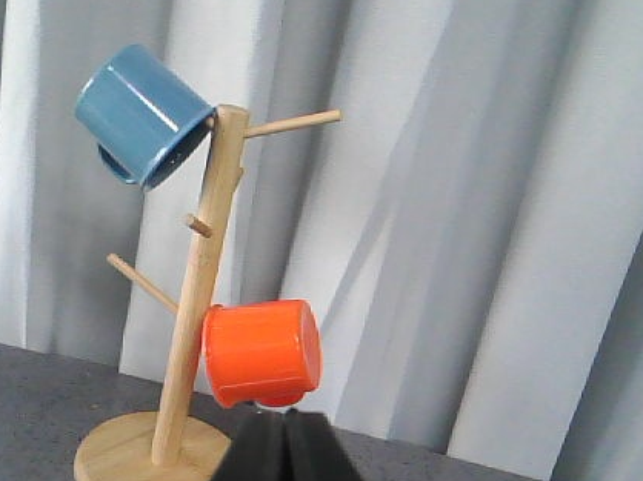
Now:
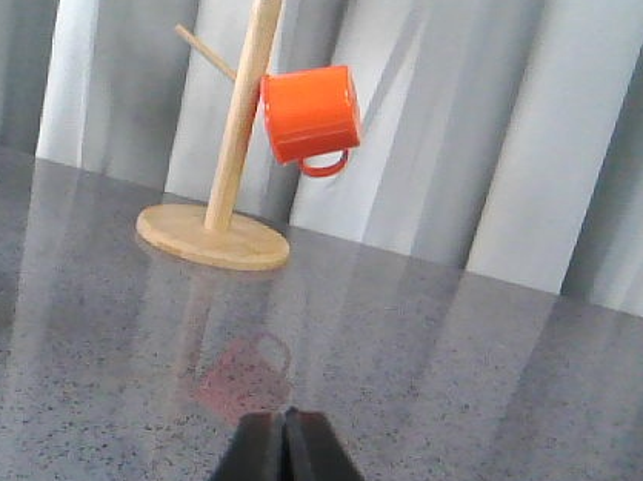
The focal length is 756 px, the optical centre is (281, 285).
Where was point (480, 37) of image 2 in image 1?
[458, 217]
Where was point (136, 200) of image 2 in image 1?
[80, 406]
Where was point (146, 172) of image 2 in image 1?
[100, 340]
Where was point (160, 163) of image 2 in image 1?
[114, 333]
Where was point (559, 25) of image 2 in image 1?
[545, 211]
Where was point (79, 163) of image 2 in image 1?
[23, 343]
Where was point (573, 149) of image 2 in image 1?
[562, 340]
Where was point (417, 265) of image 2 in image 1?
[394, 456]
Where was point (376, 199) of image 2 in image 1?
[347, 382]
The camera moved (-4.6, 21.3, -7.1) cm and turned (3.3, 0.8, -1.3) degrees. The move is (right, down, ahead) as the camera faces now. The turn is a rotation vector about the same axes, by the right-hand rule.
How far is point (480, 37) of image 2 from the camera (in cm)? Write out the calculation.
In image 1: (458, 217)
Lens distortion: small
Without the rotation = (458, 217) rotated by (-3.3, -0.8, 1.3) degrees = (447, 265)
Shift in y = 265 - 37 = 228 px
Pixels from centre = 265 - 285 = -20 px
Depth = (focal length × move down - pixels from centre × move ahead) / shift = (756 × 21.3 - (-20) × (-7.1)) / 228 = (16102.8 - 142) / 228 = 15960.8 / 228 = 70.0 cm
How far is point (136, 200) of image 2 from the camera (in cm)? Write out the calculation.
In image 1: (80, 406)
Lens distortion: small
Without the rotation = (80, 406) rotated by (-3.3, -0.8, 1.3) degrees = (63, 447)
Shift in y = 447 - 200 = 247 px
Pixels from centre = 447 - 285 = 162 px
Depth = (focal length × move down - pixels from centre × move ahead) / shift = (756 × 21.3 - 162 × (-7.1)) / 247 = (16102.8 - (-1150.2)) / 247 = 17253 / 247 = 69.9 cm
